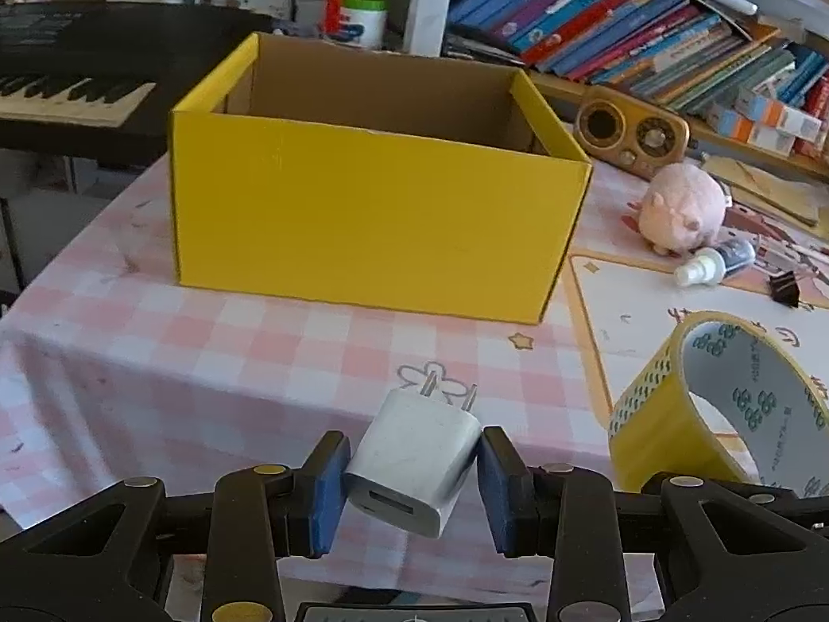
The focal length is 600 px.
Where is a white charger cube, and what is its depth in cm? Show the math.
Location: (409, 466)
Opposite edges: (385, 521), (440, 397)
Span in the image = √((440 − 385)² + (521 − 397)²) = 136 px
True span ≈ 3.3 cm
Distance = focal length × true span / span in the image = 600 × 3.3 / 136 = 14.6 cm
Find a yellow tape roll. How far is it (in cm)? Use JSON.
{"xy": [718, 359], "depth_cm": 21.5}
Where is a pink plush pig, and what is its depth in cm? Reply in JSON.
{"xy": [683, 204], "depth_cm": 47.8}
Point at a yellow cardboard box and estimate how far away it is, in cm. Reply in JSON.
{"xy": [338, 175], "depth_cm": 32.0}
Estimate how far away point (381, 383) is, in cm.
32.5
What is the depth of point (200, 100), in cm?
32.4
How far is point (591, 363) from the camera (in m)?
0.372
